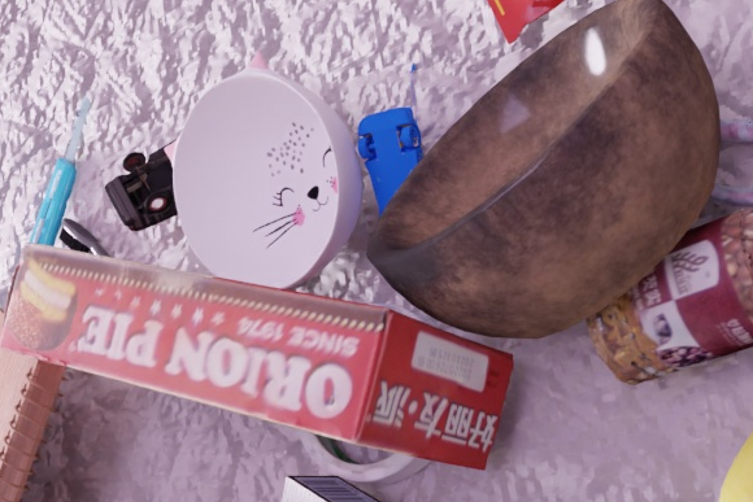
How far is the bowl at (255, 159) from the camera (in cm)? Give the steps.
Edges: (259, 57), (259, 286)
Actual span ~ 12.3 cm
Span in the image = 286 - 57 = 229 px
Focal length ~ 1190 px
Distance = focal length * actual span / span in the image = 1190 * 12.3 / 229 = 63.9 cm
